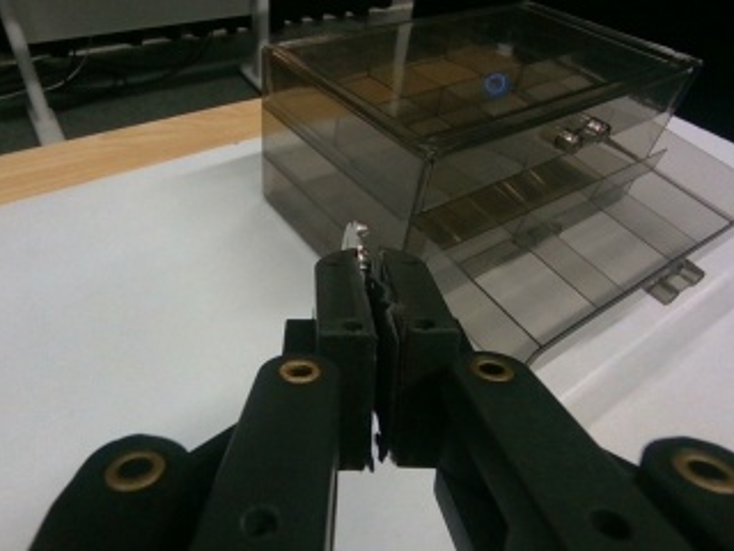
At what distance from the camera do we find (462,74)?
0.352 m

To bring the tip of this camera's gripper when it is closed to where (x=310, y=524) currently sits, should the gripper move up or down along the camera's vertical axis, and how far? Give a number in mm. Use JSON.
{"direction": "down", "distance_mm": 17}

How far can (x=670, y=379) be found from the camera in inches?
10.90

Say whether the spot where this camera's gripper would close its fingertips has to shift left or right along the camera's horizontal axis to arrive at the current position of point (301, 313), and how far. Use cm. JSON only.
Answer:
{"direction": "left", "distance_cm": 3.5}

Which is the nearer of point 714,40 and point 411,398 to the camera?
point 411,398

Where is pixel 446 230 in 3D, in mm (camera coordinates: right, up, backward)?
(37, 21, -242)

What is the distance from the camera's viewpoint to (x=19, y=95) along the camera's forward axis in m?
1.591

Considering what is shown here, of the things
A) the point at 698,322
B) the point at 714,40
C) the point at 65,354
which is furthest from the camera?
the point at 714,40

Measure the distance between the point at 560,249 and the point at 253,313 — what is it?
0.206 m

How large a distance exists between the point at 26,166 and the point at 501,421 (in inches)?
16.39

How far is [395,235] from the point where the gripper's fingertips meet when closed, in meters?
0.126

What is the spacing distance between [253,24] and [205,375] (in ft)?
5.983

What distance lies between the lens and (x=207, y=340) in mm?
250

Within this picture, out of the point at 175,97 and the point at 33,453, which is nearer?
the point at 33,453

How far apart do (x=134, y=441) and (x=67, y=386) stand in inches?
7.78

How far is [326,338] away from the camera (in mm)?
78

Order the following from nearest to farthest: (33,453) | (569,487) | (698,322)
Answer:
(569,487) → (33,453) → (698,322)

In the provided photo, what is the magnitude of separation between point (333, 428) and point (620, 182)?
1.098ft

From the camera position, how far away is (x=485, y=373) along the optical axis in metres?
0.078

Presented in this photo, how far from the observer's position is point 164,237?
29.9cm

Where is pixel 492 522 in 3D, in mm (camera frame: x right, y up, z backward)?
(16, -32, -67)

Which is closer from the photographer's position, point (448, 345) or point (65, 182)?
point (448, 345)

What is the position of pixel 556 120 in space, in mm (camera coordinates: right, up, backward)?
(93, 77, -255)

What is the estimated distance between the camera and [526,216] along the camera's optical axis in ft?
0.934

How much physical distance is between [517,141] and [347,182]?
0.272ft

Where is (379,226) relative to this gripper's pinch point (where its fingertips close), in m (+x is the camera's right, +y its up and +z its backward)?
(0.007, 0.031, -0.129)

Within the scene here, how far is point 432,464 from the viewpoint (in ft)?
0.281
